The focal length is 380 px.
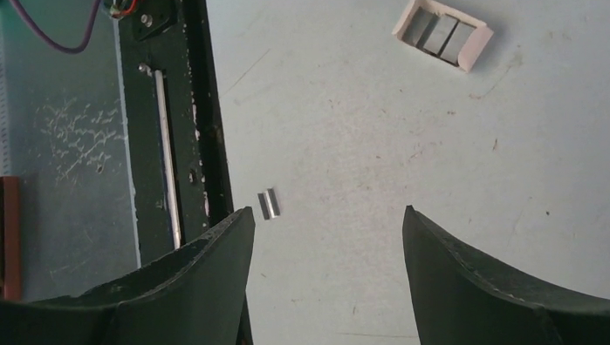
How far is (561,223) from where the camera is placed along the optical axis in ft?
0.714

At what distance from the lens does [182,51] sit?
0.422 metres

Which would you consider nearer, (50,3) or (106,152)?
(106,152)

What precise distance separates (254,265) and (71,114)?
382mm

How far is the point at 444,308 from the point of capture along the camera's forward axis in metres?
0.092

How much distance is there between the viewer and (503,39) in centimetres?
24.0

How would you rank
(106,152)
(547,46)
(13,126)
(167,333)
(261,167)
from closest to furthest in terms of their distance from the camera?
(167,333)
(547,46)
(261,167)
(106,152)
(13,126)

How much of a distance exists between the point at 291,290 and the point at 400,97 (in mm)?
189

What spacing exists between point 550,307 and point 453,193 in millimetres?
215

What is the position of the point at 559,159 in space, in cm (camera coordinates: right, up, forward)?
(15.7, 0.8, 21.9)

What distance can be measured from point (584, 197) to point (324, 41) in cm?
22.5

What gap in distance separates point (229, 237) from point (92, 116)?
0.491 m

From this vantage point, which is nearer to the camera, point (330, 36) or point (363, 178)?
point (363, 178)

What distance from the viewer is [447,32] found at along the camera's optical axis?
0.838ft

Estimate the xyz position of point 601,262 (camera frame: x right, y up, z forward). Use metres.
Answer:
(0.173, -0.053, 0.205)

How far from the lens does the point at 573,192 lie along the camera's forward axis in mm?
215

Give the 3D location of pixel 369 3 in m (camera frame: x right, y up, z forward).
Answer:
(0.052, 0.135, 0.297)

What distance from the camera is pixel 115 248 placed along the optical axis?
0.479 m

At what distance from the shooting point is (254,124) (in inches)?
14.28

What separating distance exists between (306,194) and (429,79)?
0.137 m

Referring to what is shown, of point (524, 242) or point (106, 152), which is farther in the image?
point (106, 152)

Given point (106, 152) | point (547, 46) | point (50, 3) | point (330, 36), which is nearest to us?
point (547, 46)

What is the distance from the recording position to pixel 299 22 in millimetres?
336
